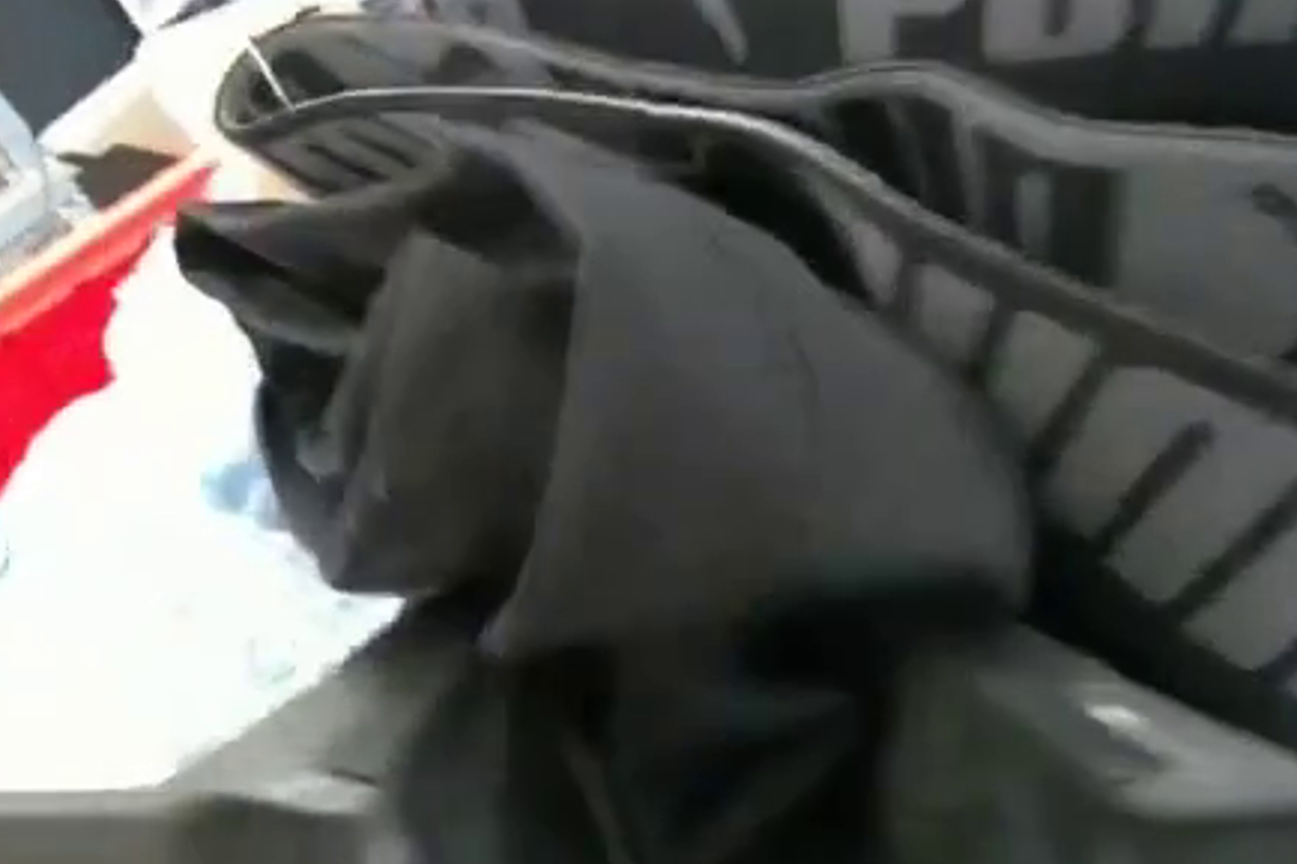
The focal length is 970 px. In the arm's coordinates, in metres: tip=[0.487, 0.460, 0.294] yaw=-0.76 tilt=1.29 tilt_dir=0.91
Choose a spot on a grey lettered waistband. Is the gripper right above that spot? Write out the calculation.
Grey lettered waistband: at (1181, 479)
Going straight down, the gripper lands at: (681, 597)
Error right in the picture ≈ 0.046 m
Error up in the picture ≈ -0.015 m (measured parallel to the ground, though from here the point appears above the landing spot)
Picture right, in the arm's axes = (cos(yaw), sin(yaw)) = (cos(-0.76), sin(-0.76)) = (0.725, -0.689)
Picture up, in the arm's axes = (-sin(yaw), cos(yaw)) = (0.689, 0.725)
Move = error right × picture right + error up × picture up = 0.046 × (0.725, -0.689) + (-0.015) × (0.689, 0.725) = (0.023, -0.043) m
New position = tip + move = (0.487, 0.460) + (0.023, -0.043) = (0.510, 0.417) m
Length of the move = √(0.023² + (-0.043)²) = 0.049 m
Lined up (within 0.02 m)? 0.049 ≥ 0.02, so no
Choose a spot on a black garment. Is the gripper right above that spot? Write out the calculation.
Black garment: at (670, 479)
Going straight down, the gripper lands at: (681, 597)
Error right in the picture ≈ 0.007 m
Error up in the picture ≈ -0.015 m (measured parallel to the ground, though from here the point appears above the landing spot)
Picture right, in the arm's axes = (cos(yaw), sin(yaw)) = (cos(-0.76), sin(-0.76)) = (0.725, -0.689)
Picture up, in the arm's axes = (-sin(yaw), cos(yaw)) = (0.689, 0.725)
Move = error right × picture right + error up × picture up = 0.007 × (0.725, -0.689) + (-0.015) × (0.689, 0.725) = (-0.005, -0.016) m
New position = tip + move = (0.487, 0.460) + (-0.005, -0.016) = (0.482, 0.444) m
Length of the move = √((-0.005)² + (-0.016)²) = 0.017 m
Lined up (within 0.02 m)? 0.017 < 0.02, so yes
